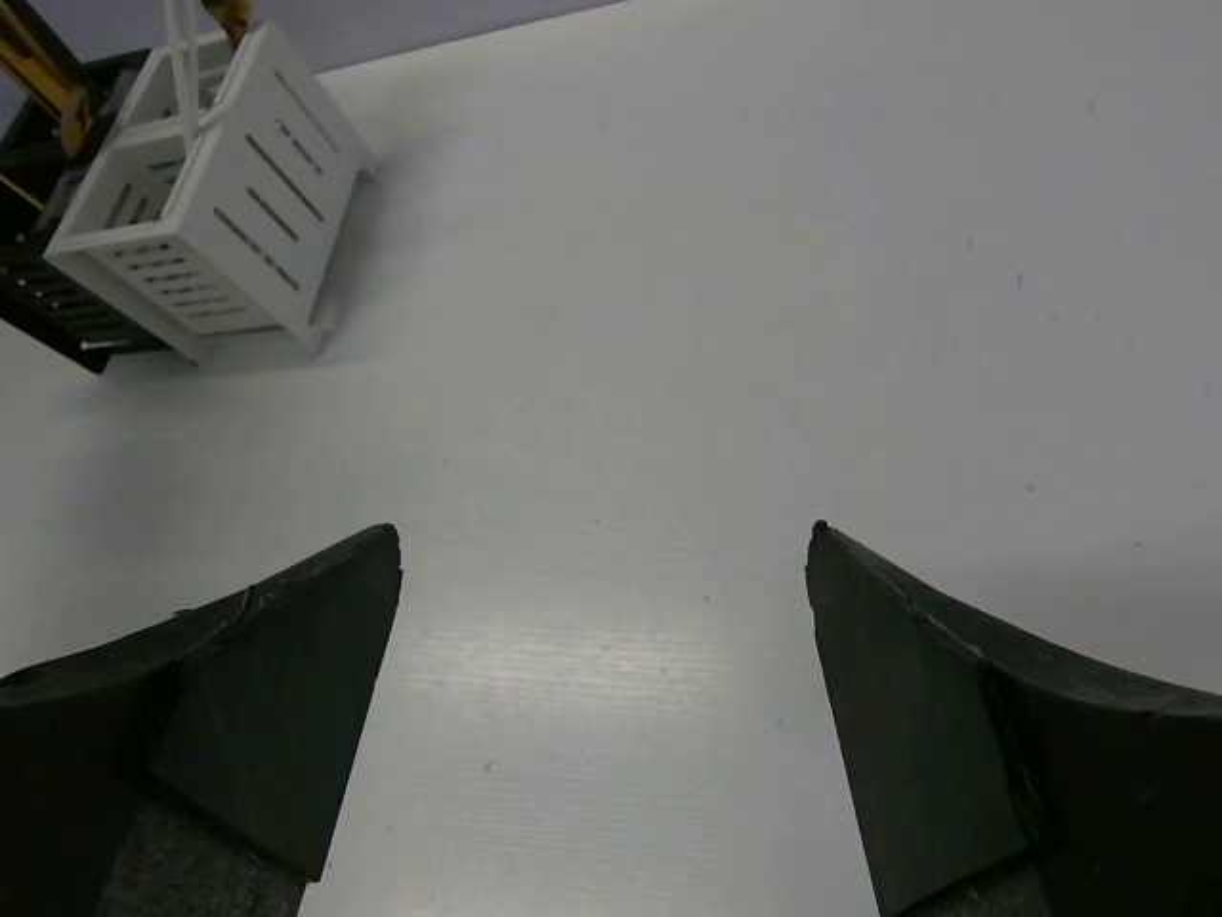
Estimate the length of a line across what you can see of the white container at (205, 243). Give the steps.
True span ~ 21.5 cm
Edges: (161, 335), (307, 69)
Span in the image = sqrt((307 - 161)**2 + (335 - 69)**2) = 303 px
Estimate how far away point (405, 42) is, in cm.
66.4
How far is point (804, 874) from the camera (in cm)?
31.6
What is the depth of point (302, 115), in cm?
52.5
